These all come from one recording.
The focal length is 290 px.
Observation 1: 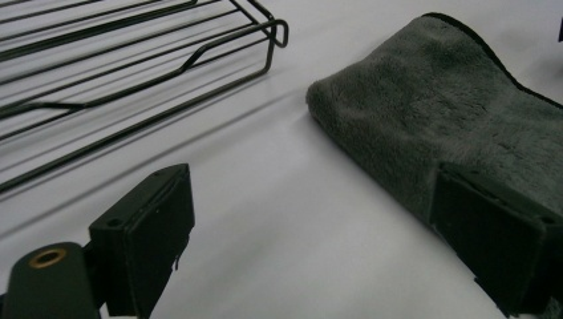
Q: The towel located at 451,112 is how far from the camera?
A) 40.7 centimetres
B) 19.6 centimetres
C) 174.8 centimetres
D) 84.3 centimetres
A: B
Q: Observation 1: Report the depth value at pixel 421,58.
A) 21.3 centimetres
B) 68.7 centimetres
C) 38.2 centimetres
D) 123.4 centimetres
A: A
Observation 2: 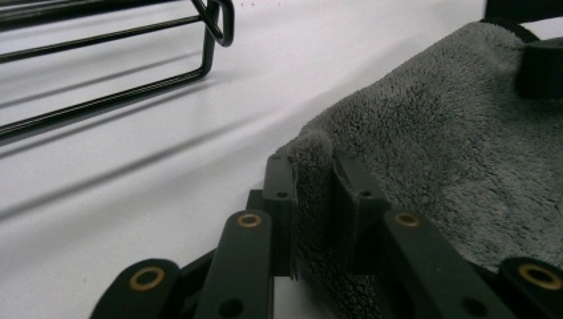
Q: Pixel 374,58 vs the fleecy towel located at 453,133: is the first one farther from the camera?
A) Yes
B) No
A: A
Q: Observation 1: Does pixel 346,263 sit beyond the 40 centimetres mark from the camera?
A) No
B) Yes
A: A
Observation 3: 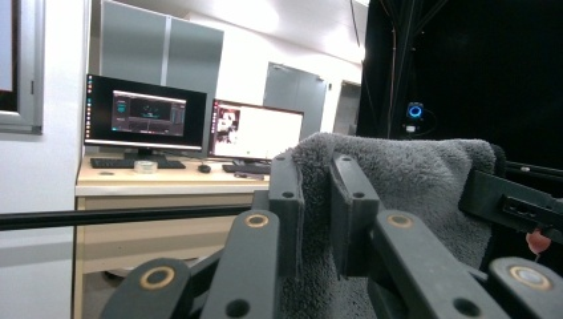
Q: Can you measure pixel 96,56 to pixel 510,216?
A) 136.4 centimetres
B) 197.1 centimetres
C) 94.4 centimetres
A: B
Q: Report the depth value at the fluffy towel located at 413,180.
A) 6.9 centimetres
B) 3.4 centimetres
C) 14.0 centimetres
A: C
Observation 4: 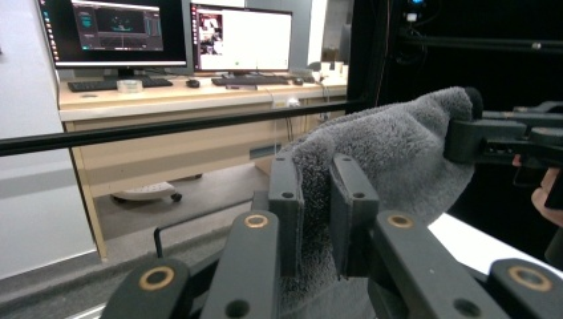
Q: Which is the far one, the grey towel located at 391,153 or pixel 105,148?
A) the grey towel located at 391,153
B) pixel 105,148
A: B
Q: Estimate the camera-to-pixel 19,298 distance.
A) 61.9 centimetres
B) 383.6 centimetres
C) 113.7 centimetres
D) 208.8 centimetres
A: C
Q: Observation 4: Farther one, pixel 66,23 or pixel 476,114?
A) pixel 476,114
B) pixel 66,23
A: B
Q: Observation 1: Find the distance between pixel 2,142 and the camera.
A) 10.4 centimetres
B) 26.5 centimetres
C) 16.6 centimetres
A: C
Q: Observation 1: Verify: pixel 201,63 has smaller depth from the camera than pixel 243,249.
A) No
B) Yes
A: A
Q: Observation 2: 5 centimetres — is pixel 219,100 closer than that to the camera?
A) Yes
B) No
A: B
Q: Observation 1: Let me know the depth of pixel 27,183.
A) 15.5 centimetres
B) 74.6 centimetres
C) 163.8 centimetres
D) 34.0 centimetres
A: A
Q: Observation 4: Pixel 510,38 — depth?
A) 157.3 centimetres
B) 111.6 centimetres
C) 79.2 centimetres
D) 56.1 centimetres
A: B
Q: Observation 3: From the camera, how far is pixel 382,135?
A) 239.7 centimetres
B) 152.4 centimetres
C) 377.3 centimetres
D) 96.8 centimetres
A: B
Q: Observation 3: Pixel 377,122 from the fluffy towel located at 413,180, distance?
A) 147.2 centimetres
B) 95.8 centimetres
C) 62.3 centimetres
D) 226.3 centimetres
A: A
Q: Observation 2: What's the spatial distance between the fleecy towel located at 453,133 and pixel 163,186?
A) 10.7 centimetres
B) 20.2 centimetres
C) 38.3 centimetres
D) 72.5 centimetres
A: A
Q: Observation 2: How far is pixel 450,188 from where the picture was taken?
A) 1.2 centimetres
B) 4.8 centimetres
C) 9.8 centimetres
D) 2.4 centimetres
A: C
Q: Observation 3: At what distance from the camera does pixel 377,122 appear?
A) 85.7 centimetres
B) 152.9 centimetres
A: B
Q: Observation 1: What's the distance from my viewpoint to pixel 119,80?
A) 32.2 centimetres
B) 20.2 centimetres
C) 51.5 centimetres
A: B
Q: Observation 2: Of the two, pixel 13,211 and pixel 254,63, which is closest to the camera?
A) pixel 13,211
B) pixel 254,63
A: A
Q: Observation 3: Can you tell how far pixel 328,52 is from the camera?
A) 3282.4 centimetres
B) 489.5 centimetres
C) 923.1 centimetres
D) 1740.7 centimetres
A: B
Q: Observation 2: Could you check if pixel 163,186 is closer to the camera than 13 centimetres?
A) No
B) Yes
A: B
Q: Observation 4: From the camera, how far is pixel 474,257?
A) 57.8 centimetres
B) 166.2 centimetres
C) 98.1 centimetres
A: A
